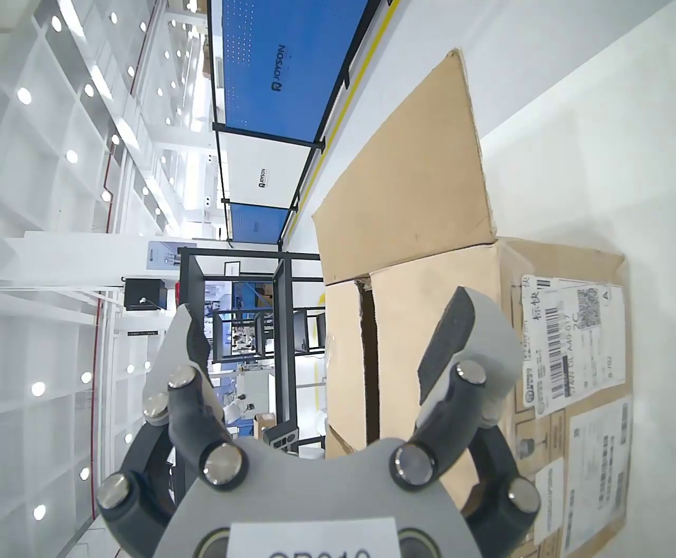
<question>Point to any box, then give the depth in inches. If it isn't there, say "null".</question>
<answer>[423, 211], 7 inches</answer>
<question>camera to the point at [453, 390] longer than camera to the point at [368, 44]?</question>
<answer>no</answer>
